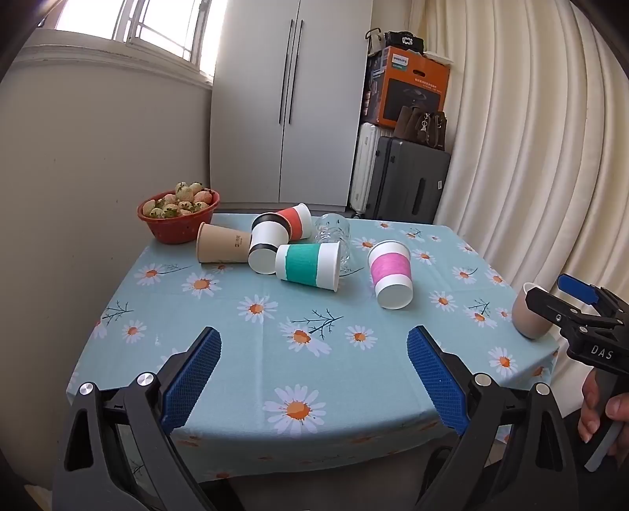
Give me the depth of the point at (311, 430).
19.2 cm

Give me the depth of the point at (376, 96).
120.4 cm

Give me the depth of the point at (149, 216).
38.9 cm

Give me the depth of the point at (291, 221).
45.1 cm

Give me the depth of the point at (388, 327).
32.2 cm

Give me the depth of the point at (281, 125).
140.7 cm

